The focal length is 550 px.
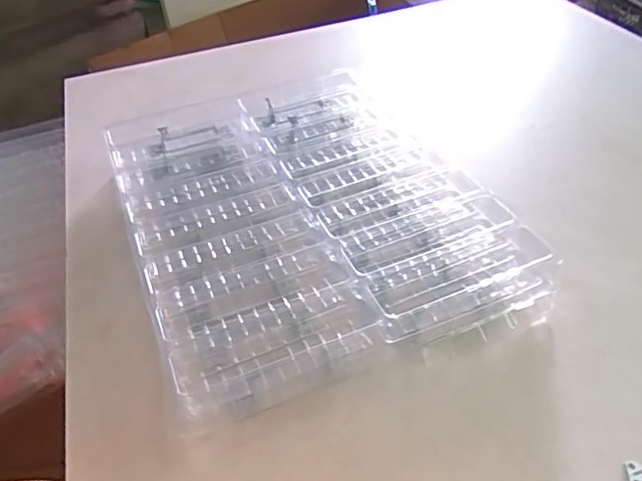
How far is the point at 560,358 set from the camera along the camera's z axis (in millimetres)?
462

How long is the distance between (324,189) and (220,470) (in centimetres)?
30.5

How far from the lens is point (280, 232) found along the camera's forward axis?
0.543 m

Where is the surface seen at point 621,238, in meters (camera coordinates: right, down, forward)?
(0.302, -0.002, 0.554)

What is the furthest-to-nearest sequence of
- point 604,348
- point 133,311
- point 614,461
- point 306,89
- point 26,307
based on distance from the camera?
point 306,89 → point 26,307 → point 133,311 → point 604,348 → point 614,461

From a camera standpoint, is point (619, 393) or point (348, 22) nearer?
point (619, 393)

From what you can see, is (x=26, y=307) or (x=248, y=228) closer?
(x=248, y=228)

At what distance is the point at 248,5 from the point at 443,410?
1525 mm

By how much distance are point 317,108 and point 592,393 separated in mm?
460

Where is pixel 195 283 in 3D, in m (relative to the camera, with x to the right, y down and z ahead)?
(-0.114, 0.039, 0.496)

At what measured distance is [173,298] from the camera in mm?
488

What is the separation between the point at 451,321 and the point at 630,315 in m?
0.168

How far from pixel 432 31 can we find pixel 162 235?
2.194ft

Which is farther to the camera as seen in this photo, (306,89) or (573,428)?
(306,89)

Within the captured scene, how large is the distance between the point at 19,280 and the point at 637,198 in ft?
2.391

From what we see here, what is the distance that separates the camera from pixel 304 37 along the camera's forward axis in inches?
38.33

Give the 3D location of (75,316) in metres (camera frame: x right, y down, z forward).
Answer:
(-0.244, 0.075, 0.541)

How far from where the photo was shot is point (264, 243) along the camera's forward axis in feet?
1.781

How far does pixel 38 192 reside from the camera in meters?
0.830

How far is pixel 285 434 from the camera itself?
0.423 m

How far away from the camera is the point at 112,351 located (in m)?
0.509

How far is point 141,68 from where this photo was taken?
0.924m

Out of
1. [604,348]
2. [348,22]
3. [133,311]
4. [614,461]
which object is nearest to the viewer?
[614,461]
